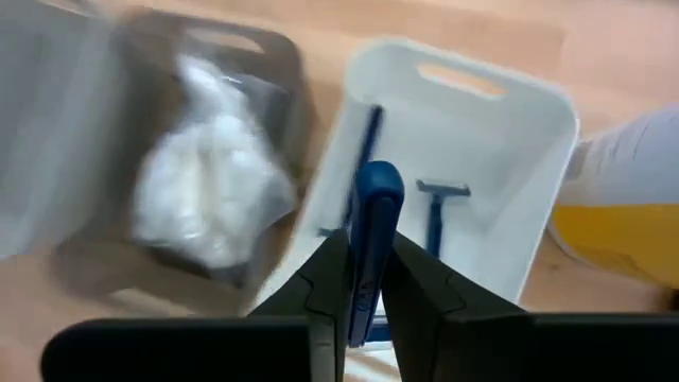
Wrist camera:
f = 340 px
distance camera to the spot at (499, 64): 28 cm
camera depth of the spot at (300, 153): 30 cm
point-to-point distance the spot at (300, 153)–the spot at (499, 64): 18 cm
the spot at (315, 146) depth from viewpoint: 30 cm
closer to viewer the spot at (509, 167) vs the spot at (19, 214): the spot at (509, 167)
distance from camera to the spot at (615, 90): 27 cm
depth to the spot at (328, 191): 27 cm
